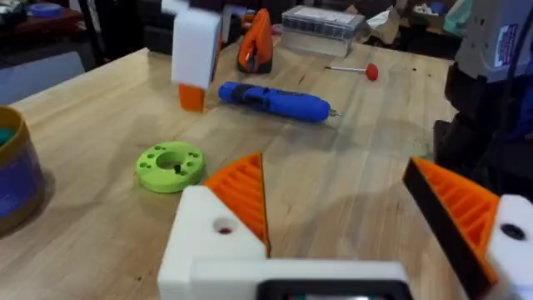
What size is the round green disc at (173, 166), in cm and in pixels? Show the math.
Physical size ≈ 8.5 cm
Edges: (136, 172), (204, 162)
Size in pixels = √((204 − 136)² + (172 − 162)²) = 69 px
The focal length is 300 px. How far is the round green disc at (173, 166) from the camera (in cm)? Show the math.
Distance = focal length × physical size ÷ size in pixels = 300 × 8.5 ÷ 69 = 37.0 cm
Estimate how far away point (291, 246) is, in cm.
33.4
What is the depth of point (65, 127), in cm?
48.9
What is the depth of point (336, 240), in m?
0.344
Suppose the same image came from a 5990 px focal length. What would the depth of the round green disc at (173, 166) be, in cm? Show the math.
Distance = focal length × physical size ÷ size in pixels = 5990 × 8.5 ÷ 69 = 737.9 cm
